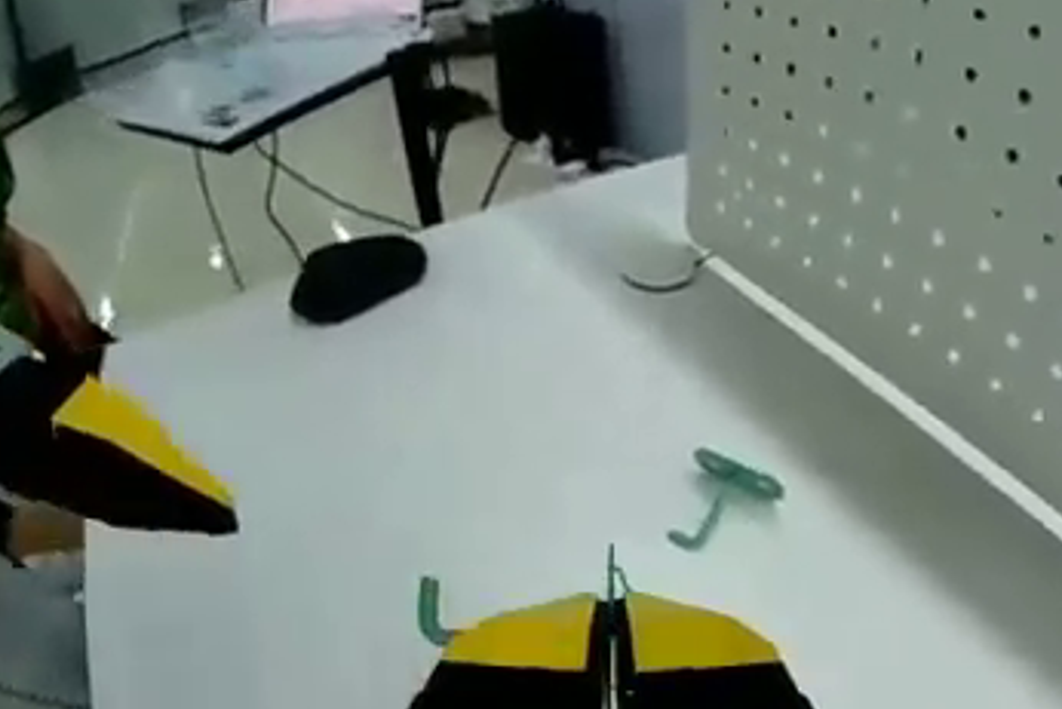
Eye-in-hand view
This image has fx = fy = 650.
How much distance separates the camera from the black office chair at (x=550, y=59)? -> 240.9 cm.
